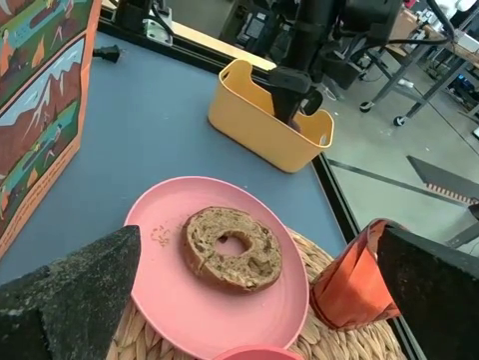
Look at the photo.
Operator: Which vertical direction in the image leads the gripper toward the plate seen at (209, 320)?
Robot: down
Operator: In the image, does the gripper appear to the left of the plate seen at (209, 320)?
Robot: No.
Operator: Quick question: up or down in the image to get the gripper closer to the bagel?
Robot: down
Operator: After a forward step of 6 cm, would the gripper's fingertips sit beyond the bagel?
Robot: No.
